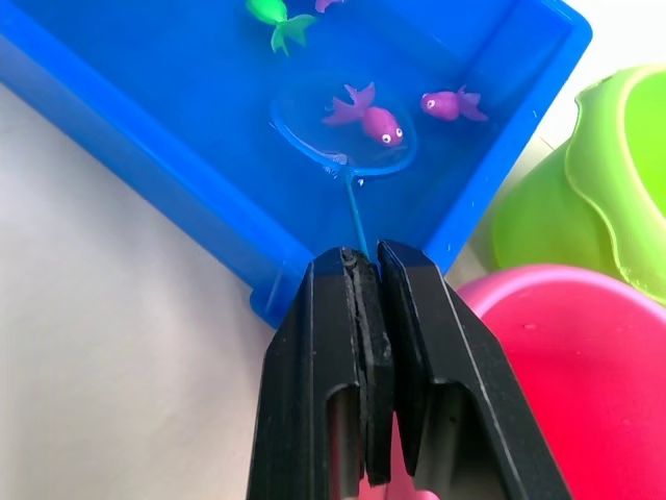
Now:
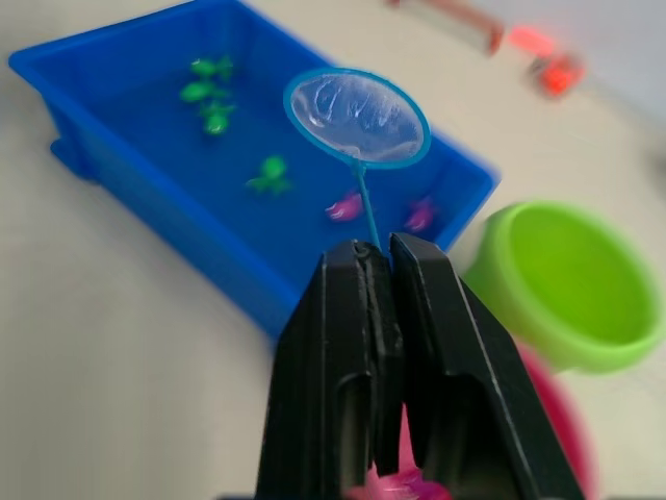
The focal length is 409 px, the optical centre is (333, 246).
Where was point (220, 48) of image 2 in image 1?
out of view
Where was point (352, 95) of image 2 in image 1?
out of view
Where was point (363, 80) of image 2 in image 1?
out of view
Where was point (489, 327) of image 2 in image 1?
on the gripper
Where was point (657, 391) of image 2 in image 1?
out of view
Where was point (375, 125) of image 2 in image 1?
out of view
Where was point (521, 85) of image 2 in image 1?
out of view
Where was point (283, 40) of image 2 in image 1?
out of view
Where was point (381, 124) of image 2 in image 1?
out of view
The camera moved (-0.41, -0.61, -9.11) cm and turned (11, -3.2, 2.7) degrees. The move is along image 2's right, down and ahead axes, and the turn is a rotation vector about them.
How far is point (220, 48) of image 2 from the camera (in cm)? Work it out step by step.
Same point in image 1: out of view, so can't triangulate
Estimated depth ≈ 37.2 cm
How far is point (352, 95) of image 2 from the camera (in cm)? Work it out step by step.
Same point in image 1: out of view, so can't triangulate
Estimated depth ≈ 21.4 cm
